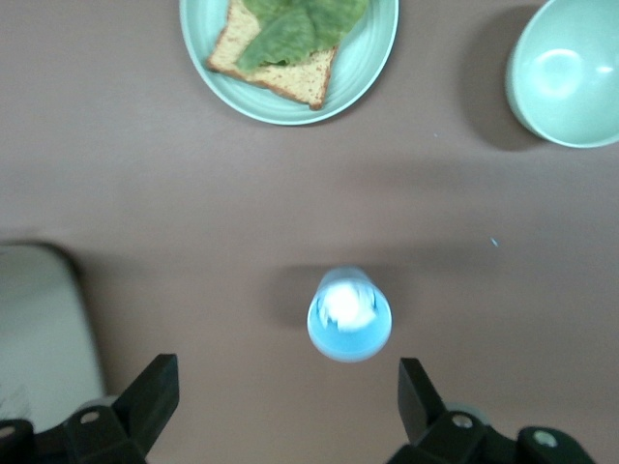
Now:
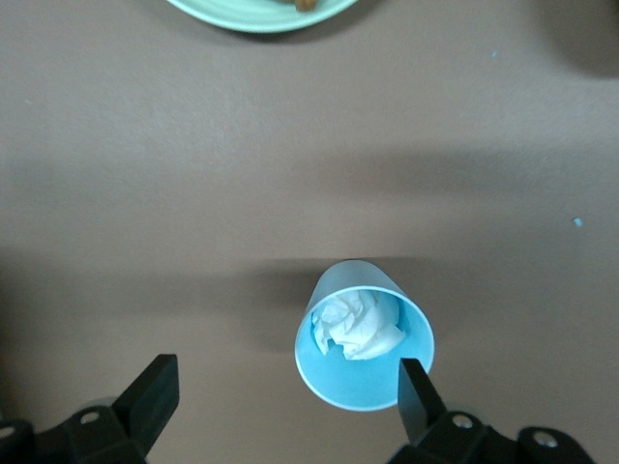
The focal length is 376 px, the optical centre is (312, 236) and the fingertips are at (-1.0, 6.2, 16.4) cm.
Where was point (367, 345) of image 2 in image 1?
[352, 322]
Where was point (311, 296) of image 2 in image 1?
[316, 292]
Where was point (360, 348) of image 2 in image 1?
[348, 324]
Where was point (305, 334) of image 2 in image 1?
[312, 314]
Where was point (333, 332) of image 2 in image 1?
[329, 315]
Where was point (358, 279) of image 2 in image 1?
[348, 276]
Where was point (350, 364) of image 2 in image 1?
[342, 335]
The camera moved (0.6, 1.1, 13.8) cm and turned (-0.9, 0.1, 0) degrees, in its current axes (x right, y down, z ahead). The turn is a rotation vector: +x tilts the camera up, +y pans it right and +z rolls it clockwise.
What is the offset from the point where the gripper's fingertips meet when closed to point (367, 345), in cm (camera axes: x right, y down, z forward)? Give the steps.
In image 1: (352, 322)
Lens distortion: small
Corrected for the turn = (352, 322) rotated by (0.9, -0.1, 0) degrees = (351, 316)
Shift in y = 316 - 345 = -29 px
Pixels from centre = 316 - 236 = 80 px
Depth = (focal length * move down - pixels from centre * move ahead) / shift = (376 * 1.1 - 80 * 13.8) / (-29) = (413.6 - 1104) / (-29) = -690.4 / (-29) = 23.8 cm
Right of the camera = (x - centre x) * depth / focal length = (367 - 312) * 23.8 / 376 = 3.5 cm
Down from the camera = (y - centre y) * depth / focal length = (345 - 236) * 23.8 / 376 = 6.9 cm
From the fingertips = (right, down, depth) - fingertips = (3.5, 6.9, 23.8) - (-1.0, 6.2, 16.4) = (4.5, 0.7, 7.4) cm
Between the fingers? no
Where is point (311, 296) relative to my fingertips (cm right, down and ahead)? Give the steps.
In image 1: (316, 292)
Lens distortion: small, but the shift is too small to rely on once the turn is undone
Depth: about 26.0 cm
Right of the camera = (x - centre x) * depth / focal length = (311 - 312) * 26.0 / 376 = -0.1 cm
Down from the camera = (y - centre y) * depth / focal length = (296 - 236) * 26.0 / 376 = 4.1 cm
From the fingertips = (right, down, depth) - fingertips = (-0.1, 4.1, 26.0) - (-1.0, 6.2, 16.4) = (0.9, -2.1, 9.6) cm
Between the fingers? no
